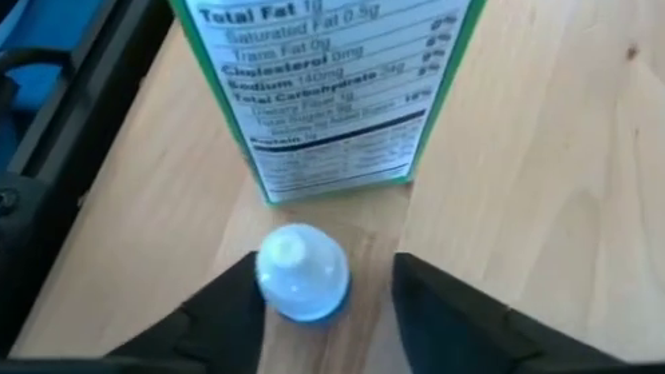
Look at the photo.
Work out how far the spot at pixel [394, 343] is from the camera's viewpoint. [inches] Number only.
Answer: 4.3
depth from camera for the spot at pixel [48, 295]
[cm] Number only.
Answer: 11.8
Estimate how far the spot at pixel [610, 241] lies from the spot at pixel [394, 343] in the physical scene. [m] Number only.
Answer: 0.060
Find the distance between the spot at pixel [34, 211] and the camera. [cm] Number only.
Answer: 12.0
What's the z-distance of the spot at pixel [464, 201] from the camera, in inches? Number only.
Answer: 4.7
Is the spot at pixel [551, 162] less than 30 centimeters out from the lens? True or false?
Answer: True
